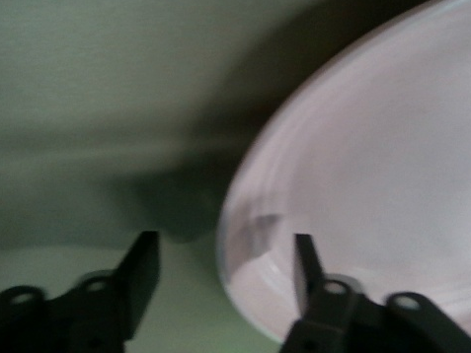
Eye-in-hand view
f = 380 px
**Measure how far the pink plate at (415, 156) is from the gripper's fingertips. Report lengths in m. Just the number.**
0.091

